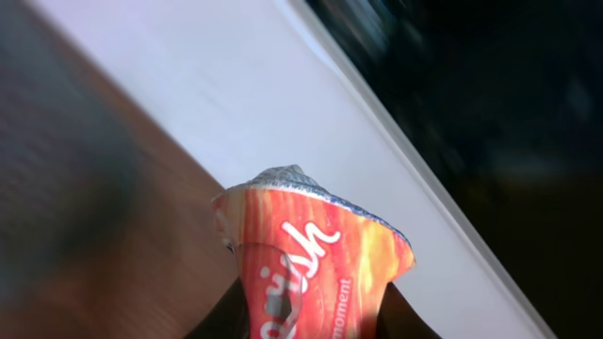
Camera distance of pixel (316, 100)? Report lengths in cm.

54.9 centimeters

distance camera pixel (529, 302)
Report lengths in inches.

30.2 inches

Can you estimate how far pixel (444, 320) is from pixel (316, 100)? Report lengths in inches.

26.5 inches

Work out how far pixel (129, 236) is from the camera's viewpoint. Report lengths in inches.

19.3 inches

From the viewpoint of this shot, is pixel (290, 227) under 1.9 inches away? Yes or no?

No

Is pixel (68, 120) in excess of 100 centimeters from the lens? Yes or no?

No

